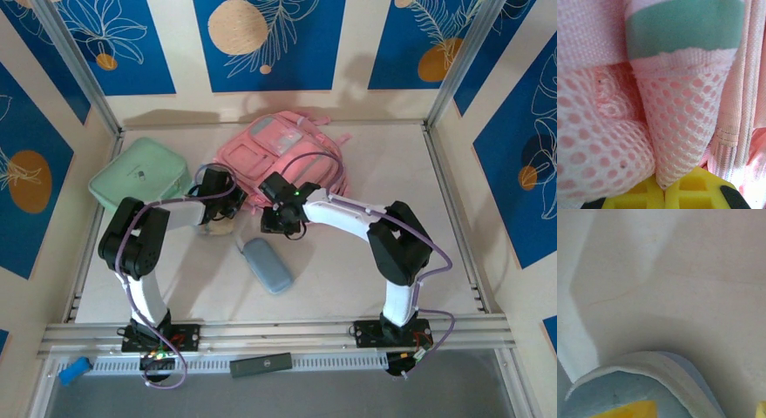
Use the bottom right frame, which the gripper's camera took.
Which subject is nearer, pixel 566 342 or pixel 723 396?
pixel 723 396

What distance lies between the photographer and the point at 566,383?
0.180 metres

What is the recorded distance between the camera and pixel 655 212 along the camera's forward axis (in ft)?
0.466

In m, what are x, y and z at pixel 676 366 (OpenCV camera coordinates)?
(0.007, 0.023, 0.138)

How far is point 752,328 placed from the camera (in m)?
0.137

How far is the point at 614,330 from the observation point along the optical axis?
17.1 cm

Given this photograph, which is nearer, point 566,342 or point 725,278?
point 725,278

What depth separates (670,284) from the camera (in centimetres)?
14.9

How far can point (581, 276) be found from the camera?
0.171 meters

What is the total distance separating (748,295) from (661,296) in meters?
0.042

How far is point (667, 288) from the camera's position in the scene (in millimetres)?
150

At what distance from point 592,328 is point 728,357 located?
7.7 centimetres

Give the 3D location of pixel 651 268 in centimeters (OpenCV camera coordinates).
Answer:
(-0.4, -2.1, 15.1)

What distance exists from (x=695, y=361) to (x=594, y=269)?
70 millimetres

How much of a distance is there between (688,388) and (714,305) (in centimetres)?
3.9

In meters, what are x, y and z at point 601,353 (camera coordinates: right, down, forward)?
(-0.033, 0.022, 0.180)

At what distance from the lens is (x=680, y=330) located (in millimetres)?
153

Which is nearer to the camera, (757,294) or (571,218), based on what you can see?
(757,294)

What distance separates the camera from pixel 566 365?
195mm

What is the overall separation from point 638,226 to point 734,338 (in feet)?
0.226

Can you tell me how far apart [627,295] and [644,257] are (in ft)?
0.074
